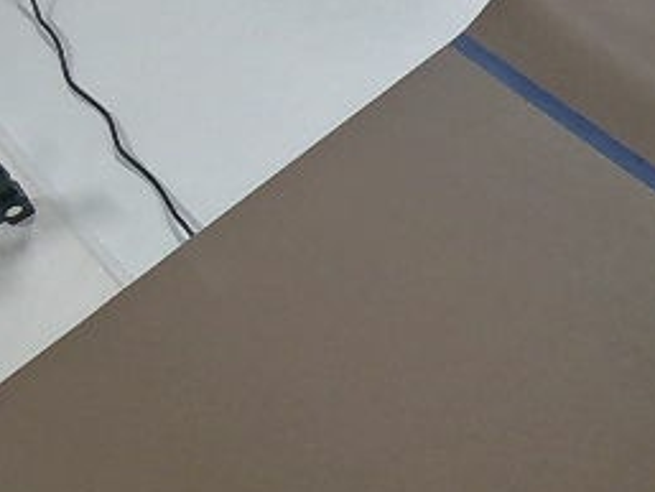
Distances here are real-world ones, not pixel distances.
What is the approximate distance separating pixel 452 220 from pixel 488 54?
10.9 cm

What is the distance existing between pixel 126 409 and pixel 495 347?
0.180 meters

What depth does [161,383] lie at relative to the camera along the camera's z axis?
575 mm

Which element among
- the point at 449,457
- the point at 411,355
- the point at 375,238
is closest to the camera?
the point at 449,457

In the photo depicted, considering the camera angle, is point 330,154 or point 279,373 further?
point 330,154

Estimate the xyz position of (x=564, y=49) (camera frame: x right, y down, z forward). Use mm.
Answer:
(125, -103, 641)

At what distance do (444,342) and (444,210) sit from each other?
0.077m

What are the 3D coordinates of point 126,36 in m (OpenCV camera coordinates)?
(-0.148, -0.152, 0.890)

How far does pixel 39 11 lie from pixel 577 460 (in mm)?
600

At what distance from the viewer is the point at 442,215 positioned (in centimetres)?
59.7

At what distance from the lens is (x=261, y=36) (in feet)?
2.818

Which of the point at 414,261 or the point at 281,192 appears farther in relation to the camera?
the point at 281,192

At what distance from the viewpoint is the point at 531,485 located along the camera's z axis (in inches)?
19.82

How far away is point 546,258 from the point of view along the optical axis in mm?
568

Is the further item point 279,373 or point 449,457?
point 279,373

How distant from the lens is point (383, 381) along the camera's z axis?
54.9 cm

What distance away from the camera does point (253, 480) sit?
534 mm

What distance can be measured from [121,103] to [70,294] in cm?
16.1

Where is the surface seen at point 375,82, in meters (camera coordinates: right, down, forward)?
(0.032, -0.108, 0.809)

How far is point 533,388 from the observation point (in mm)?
530

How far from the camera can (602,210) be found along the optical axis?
0.578 metres

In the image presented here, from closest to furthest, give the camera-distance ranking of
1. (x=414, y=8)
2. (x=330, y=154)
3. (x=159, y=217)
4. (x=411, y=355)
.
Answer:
(x=411, y=355), (x=330, y=154), (x=159, y=217), (x=414, y=8)

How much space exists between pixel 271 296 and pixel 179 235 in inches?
7.55
